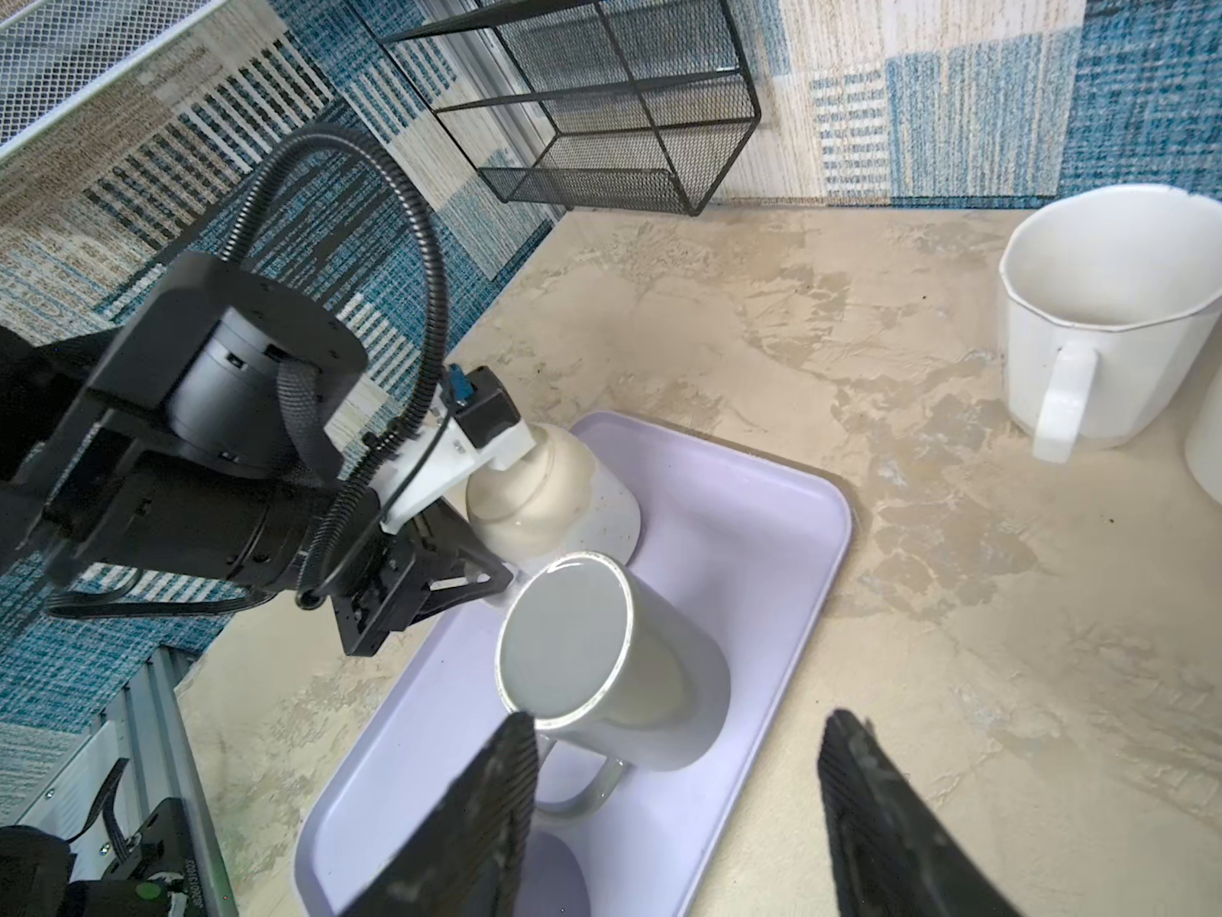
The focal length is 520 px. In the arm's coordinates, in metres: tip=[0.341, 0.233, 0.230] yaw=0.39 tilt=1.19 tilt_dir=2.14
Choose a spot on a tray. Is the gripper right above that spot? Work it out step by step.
Tray: pixel (734, 509)
Where the gripper would land: (851, 839)
Offset right in the image ≈ -0.041 m
Offset up in the image ≈ 0.180 m
Image right, in the arm's axes = (cos(yaw), sin(yaw)) = (cos(0.39), sin(0.39)) = (0.925, 0.380)
Image up, in the arm's axes = (-sin(yaw), cos(yaw)) = (-0.380, 0.925)
Move = offset right × image right + offset up × image up = -0.041 × (0.925, 0.380) + 0.180 × (-0.380, 0.925) = (-0.106, 0.151) m
Target = tip + move = (0.341, 0.233) + (-0.106, 0.151) = (0.235, 0.384) m
Distance to move = √((-0.106)² + 0.151²) = 0.184 m
Lined up (within 0.02 m)? 0.184 ≥ 0.02, so no
